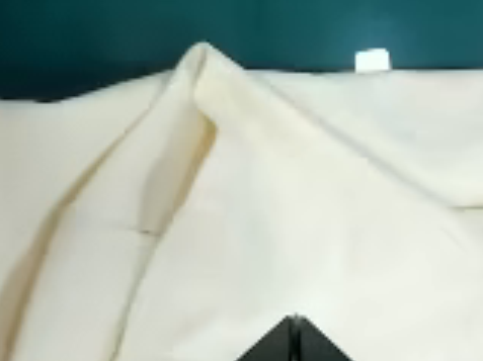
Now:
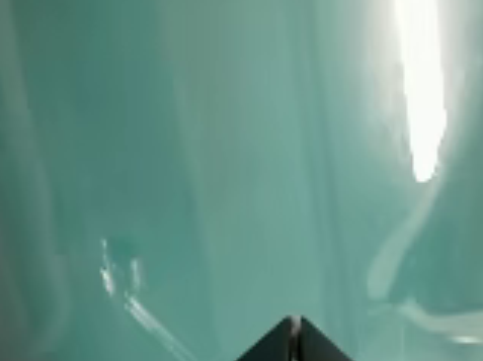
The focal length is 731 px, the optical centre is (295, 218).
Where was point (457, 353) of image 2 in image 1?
out of view
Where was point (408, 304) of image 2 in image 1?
out of view
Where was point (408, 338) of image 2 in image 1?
out of view
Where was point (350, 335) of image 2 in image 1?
out of view
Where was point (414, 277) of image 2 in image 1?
out of view
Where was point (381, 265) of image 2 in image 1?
out of view
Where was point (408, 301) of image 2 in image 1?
out of view
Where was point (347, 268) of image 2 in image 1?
out of view
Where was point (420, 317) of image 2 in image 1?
out of view
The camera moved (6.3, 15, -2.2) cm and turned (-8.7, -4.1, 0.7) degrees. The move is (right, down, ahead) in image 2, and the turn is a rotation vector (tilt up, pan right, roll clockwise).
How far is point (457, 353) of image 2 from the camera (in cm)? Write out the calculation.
In image 1: out of view, so can't triangulate
Depth by eye ≈ 50.4 cm
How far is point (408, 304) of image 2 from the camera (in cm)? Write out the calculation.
In image 1: out of view, so can't triangulate
Depth by eye ≈ 46.9 cm
